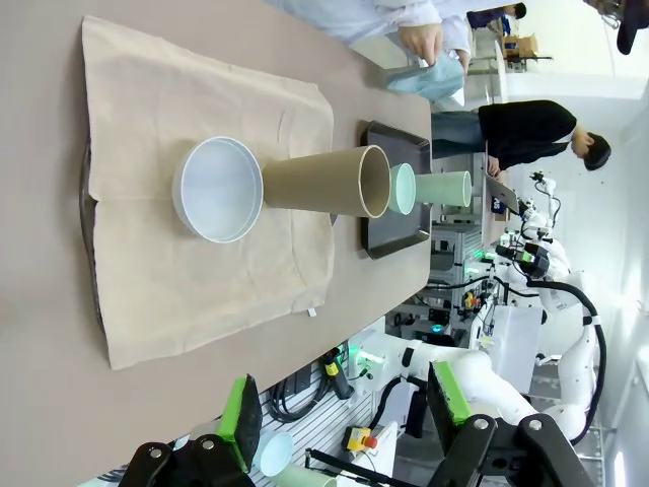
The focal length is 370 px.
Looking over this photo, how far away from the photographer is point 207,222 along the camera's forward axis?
404 millimetres

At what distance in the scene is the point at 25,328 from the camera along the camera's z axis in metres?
0.26

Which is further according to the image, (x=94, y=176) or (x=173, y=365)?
(x=173, y=365)

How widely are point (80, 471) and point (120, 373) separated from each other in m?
0.14

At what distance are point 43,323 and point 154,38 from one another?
328 mm

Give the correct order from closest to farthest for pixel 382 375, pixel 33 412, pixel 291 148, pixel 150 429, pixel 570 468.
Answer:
1. pixel 570 468
2. pixel 33 412
3. pixel 150 429
4. pixel 291 148
5. pixel 382 375

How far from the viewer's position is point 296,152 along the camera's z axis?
1.832 ft

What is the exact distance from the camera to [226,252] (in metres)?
0.46

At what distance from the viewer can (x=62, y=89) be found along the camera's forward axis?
0.27m

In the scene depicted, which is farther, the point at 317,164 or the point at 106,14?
the point at 317,164

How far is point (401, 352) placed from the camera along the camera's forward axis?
1.05 m

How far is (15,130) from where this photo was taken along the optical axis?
23.2cm

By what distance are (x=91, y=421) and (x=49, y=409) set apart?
0.198ft

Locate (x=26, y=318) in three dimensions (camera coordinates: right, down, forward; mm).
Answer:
(-272, 62, 262)

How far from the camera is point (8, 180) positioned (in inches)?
9.24

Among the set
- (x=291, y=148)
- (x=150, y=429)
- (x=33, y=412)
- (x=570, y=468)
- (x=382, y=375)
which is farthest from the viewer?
(x=382, y=375)

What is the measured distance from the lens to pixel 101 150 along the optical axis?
310mm

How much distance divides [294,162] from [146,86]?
0.21 meters

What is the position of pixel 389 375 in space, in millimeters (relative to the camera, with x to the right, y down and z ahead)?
(214, 375, 1051)

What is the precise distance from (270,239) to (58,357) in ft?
1.05

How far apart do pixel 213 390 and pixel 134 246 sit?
25.7cm

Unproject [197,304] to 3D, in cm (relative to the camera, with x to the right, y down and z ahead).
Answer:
(-14.9, 6.6, 43.1)

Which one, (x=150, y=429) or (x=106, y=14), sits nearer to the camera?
(x=106, y=14)
